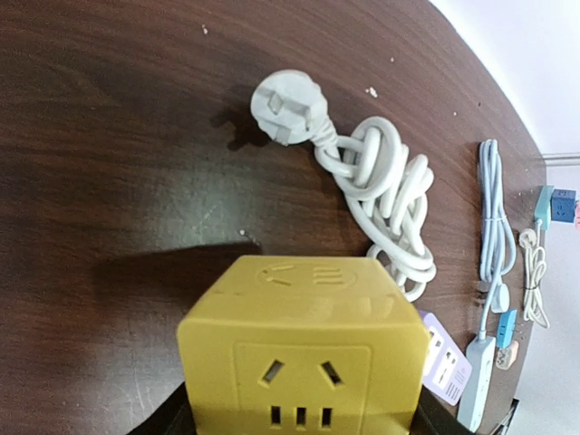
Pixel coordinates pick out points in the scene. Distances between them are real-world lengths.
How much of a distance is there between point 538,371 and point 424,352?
0.903m

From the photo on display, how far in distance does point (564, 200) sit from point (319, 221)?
659 millimetres

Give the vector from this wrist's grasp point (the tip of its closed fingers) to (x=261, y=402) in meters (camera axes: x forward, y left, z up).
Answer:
(-0.029, 0.010, 0.011)

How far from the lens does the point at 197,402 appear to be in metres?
0.064

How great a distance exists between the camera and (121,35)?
0.111 meters

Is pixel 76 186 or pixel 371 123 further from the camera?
pixel 371 123

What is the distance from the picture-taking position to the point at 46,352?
0.098m

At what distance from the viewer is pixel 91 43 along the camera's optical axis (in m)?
0.103

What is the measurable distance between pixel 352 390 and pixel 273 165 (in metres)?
0.125

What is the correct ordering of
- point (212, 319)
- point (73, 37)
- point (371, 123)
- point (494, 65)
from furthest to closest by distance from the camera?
point (494, 65)
point (371, 123)
point (73, 37)
point (212, 319)

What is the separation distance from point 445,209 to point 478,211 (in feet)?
0.288

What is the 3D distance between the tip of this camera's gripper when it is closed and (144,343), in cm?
8.1

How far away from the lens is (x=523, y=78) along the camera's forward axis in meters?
0.375

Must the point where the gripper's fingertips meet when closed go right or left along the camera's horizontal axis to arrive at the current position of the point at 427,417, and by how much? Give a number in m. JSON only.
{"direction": "right", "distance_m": 0.031}

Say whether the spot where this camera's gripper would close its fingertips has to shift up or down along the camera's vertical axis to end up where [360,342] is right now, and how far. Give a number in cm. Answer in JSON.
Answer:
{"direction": "up", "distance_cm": 2.8}

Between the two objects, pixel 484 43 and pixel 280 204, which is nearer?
pixel 280 204

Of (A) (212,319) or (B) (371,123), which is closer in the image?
(A) (212,319)

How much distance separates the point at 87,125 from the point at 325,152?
127mm

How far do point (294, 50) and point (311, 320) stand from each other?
0.165 m

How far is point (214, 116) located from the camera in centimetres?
14.2

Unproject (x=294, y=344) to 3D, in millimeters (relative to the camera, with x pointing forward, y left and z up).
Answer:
(62, 1, -25)

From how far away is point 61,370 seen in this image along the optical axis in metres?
0.101

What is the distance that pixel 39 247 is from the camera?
9.8cm

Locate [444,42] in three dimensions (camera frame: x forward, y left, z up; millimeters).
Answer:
(280, -169, 213)

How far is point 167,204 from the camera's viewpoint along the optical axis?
13.2 cm

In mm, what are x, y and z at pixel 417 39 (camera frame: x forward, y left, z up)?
(247, -118, 185)

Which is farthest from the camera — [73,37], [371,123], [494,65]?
[494,65]
